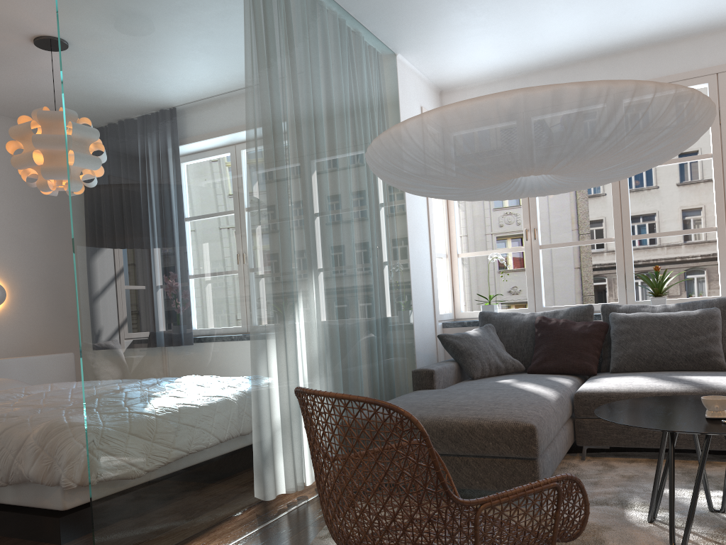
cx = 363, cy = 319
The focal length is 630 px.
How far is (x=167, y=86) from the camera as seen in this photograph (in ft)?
7.94

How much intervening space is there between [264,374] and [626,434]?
2002 millimetres

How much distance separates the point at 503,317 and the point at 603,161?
2.24 m

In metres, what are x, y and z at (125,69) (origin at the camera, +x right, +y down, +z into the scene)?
(-0.85, -0.89, 2.24)

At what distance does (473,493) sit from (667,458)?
92 cm

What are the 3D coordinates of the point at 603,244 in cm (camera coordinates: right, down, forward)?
(2216, -692, 5773)

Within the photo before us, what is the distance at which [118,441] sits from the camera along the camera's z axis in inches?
83.2

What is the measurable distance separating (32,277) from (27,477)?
3.31 m

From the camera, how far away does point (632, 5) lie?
4.03 metres

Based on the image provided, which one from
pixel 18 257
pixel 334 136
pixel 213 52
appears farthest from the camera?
pixel 18 257

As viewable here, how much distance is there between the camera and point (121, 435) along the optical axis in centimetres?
213

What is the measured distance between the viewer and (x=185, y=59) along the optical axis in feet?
8.27

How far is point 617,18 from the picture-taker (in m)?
4.21

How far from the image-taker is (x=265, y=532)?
107 inches

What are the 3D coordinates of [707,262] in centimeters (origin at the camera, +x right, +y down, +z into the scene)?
(2874, -473, 5224)

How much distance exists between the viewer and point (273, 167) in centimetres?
304

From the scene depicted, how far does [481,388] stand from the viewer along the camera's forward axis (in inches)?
144

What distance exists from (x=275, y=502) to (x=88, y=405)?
1162 millimetres

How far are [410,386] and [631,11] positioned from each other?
2.90 metres

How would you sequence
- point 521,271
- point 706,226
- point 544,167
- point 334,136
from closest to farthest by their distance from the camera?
point 544,167 → point 334,136 → point 706,226 → point 521,271

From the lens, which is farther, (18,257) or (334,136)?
(18,257)

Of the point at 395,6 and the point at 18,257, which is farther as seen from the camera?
the point at 18,257

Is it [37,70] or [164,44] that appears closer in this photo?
[164,44]
